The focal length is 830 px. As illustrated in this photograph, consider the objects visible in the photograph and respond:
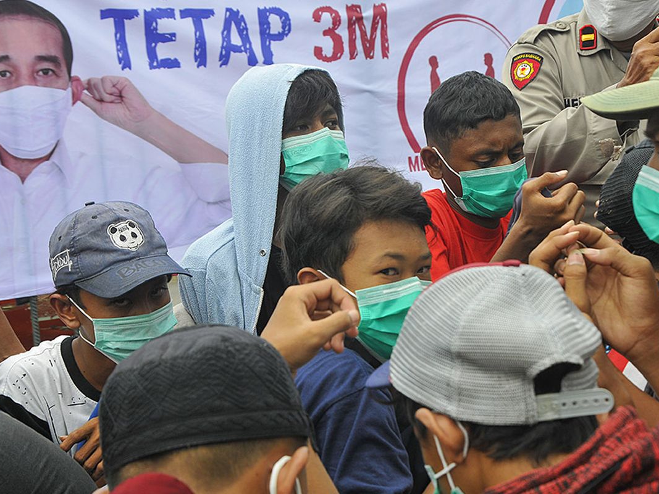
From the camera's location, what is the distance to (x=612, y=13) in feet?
13.1

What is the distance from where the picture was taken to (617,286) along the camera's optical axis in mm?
2312

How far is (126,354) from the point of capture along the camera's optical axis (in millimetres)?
3020

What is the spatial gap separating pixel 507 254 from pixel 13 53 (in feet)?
9.22

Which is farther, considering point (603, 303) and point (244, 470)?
point (603, 303)

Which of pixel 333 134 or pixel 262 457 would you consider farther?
pixel 333 134

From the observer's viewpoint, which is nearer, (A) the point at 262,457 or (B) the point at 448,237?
(A) the point at 262,457

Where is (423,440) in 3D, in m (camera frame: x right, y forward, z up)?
(0.19, 1.67, -0.39)

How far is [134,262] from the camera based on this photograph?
10.0 ft

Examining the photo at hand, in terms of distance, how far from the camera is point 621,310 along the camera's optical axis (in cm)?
229

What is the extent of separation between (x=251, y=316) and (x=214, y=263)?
11.8 inches

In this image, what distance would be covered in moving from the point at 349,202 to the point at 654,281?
37.7 inches

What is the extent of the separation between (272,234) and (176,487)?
217 centimetres

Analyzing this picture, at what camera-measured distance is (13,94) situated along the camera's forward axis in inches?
171

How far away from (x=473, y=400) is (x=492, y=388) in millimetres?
41

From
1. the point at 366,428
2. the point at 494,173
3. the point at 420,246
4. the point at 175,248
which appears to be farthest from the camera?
the point at 175,248

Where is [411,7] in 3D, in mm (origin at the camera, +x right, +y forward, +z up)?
(525, 5327, 1532)

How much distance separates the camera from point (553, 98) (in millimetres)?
4083

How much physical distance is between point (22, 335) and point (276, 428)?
341 centimetres

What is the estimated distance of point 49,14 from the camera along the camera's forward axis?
447 cm

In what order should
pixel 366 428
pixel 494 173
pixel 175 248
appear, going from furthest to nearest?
pixel 175 248 → pixel 494 173 → pixel 366 428

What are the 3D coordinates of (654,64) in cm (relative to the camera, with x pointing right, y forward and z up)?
(123, 314, 69)

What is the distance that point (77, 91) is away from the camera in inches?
179
